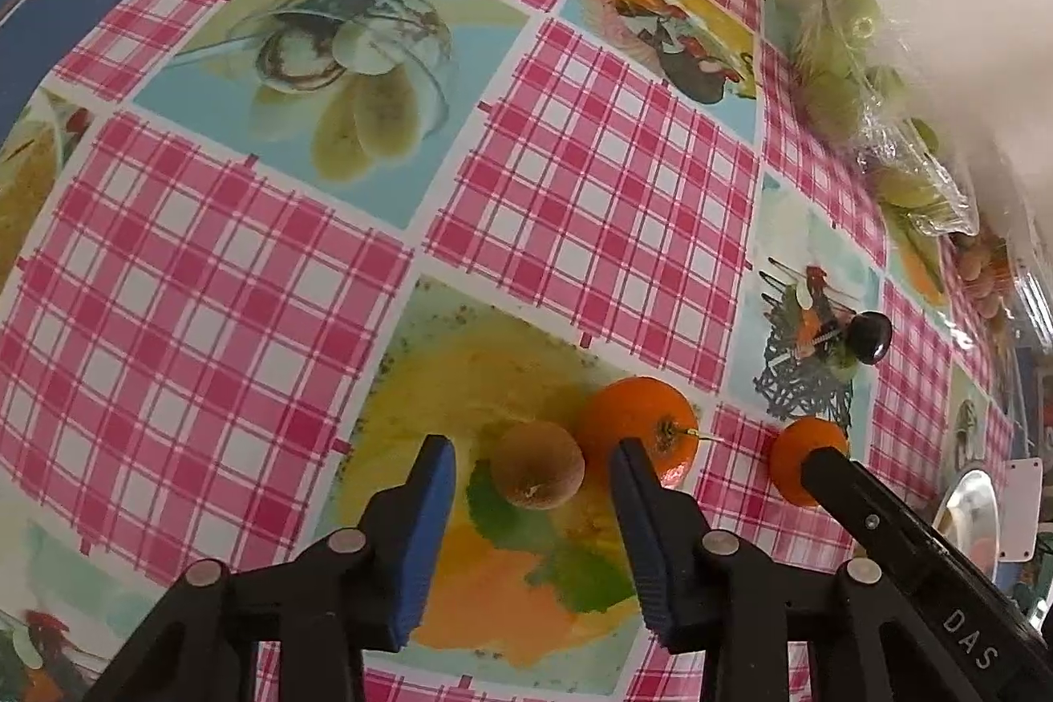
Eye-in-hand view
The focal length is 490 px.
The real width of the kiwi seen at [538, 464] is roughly 1 in.
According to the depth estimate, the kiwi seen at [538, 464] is 5 in from the camera.
